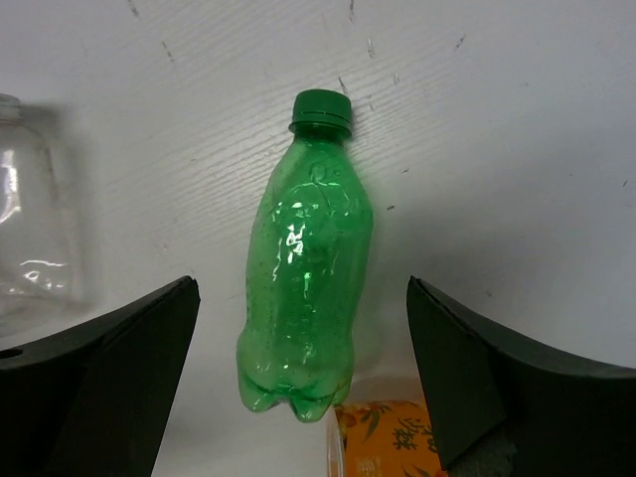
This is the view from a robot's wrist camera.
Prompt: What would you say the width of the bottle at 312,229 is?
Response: Approx. 2.3 in.

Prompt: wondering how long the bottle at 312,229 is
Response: Approx. 5.9 in.

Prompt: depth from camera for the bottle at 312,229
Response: Approx. 7.0 in.

